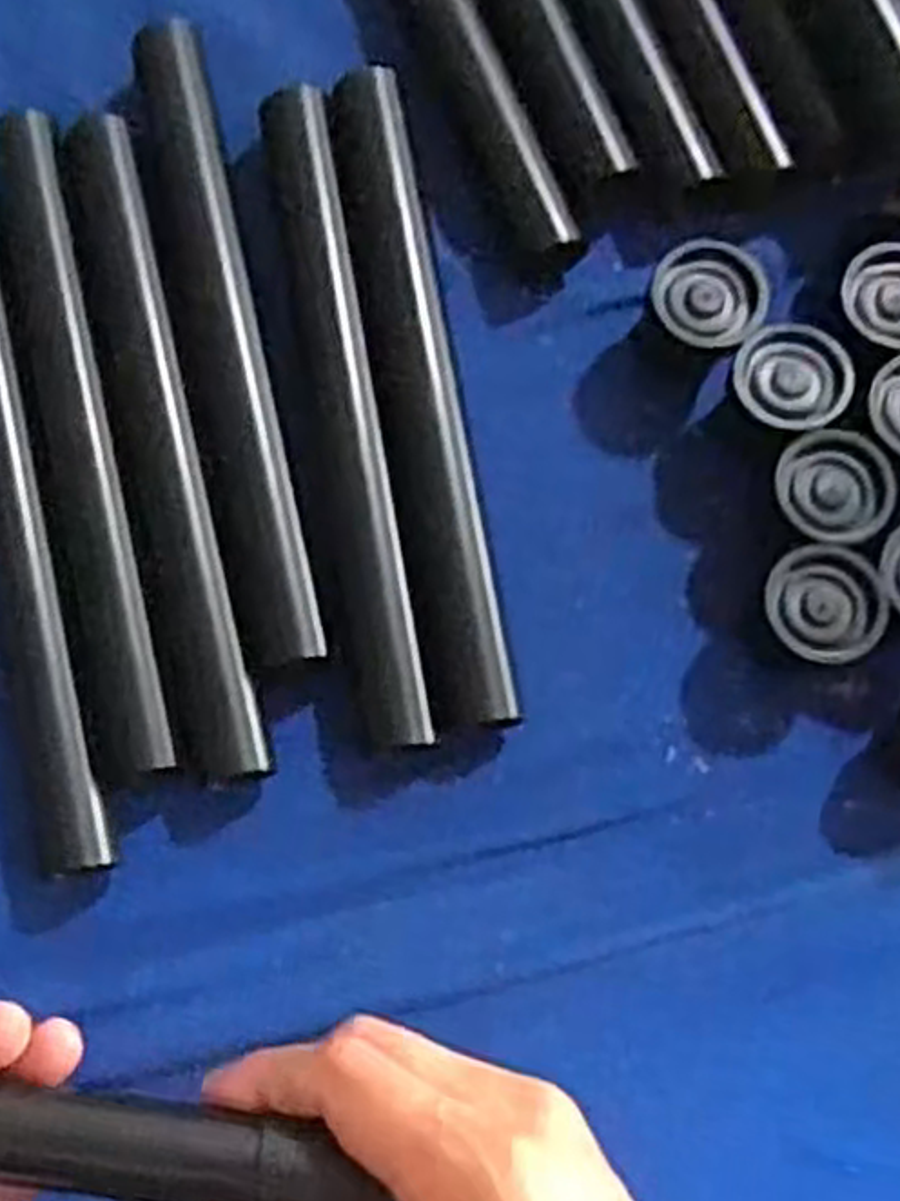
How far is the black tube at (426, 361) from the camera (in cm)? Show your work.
Endpoints: (355, 73), (484, 732)
True size ≈ 21.6 cm
Size in pixels = √((484 − 355)² + (732 − 73)²) = 672 px
Focal length ≈ 1260 px
Distance from the camera = focal length × true size ÷ size in pixels = 1260 × 21.6 ÷ 672 = 40.5 cm
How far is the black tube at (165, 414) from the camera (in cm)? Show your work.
Endpoints: (79, 118), (231, 784)
True size ≈ 21.8 cm
Size in pixels = √((231 − 79)² + (784 − 118)²) = 683 px
Distance from the camera = focal length × true size ÷ size in pixels = 1260 × 21.8 ÷ 683 = 40.2 cm
